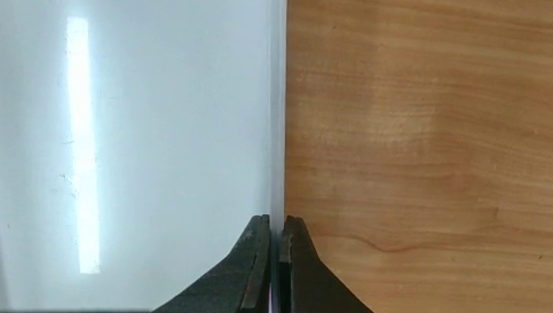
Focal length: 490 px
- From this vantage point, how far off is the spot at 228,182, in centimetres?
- Roughly 16.9 cm.
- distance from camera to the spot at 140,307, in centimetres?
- Looks like 18.1 cm.
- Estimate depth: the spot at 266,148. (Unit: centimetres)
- 16.6 cm, roughly.
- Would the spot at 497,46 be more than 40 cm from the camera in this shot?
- No.
